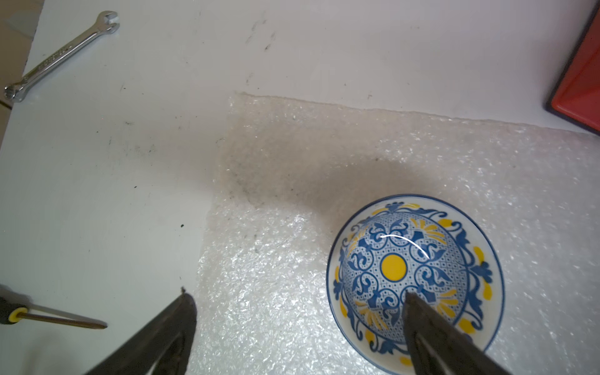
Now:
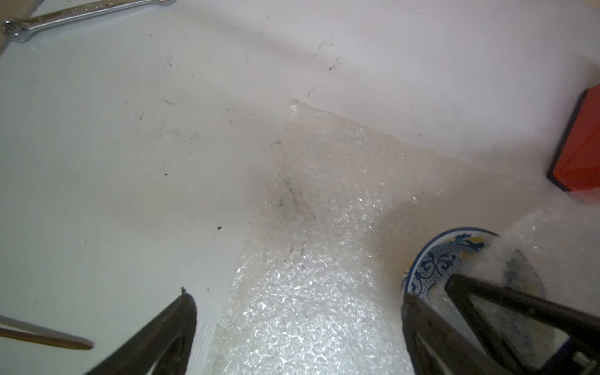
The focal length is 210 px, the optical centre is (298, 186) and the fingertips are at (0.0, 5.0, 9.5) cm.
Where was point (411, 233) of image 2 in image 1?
[360, 205]
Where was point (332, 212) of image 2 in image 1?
[280, 196]
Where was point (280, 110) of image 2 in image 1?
[222, 106]
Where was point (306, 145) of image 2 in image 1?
[248, 135]
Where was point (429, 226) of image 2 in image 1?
[381, 194]
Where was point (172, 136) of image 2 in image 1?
[134, 152]
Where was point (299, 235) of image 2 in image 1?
[250, 223]
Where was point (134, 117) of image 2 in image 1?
[104, 143]
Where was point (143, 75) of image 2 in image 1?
[105, 104]
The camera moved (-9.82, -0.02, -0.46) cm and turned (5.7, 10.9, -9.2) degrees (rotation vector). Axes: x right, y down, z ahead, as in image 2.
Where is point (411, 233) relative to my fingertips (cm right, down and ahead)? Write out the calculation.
In image 1: (360, 205)
Lens distortion: small
Without the rotation = (360, 205) rotated by (-5.7, -10.9, 9.2) degrees = (314, 232)
Disparity in x = 314 - 411 = -97 px
Pixels from centre = 314 - 298 = 16 px
Depth = (focal length * move right - pixels from centre * move ahead) / disparity = (210 * (-9.82) - 16 * (-0.46)) / (-97) = (-2062.2 - (-7.36)) / (-97) = -2054.84 / (-97) = 21.2 cm
Right of the camera: about 11.4 cm
Down from the camera: about 4.4 cm
From the fingertips = (right, down, depth) - fingertips = (11.4, 4.4, 21.2) - (0.0, 5.0, 9.5) = (11.4, -0.6, 11.7) cm
If I closed now, would that point be between the fingertips? no
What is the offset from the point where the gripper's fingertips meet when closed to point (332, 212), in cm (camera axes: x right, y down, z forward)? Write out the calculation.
In image 1: (280, 196)
Lens distortion: small
Without the rotation = (280, 196) rotated by (-5.7, -10.9, 9.2) degrees = (235, 211)
Disparity in x = 235 - 332 = -97 px
Pixels from centre = 235 - 298 = -63 px
Depth = (focal length * move right - pixels from centre * move ahead) / disparity = (210 * (-9.82) - (-63) * (-0.46)) / (-97) = (-2062.2 - 28.98) / (-97) = -2091.18 / (-97) = 21.6 cm
Right of the camera: about 3.5 cm
Down from the camera: about 2.5 cm
From the fingertips = (right, down, depth) - fingertips = (3.5, 2.5, 21.6) - (0.0, 5.0, 9.5) = (3.5, -2.5, 12.1) cm
If I closed now, would that point be between the fingertips? no
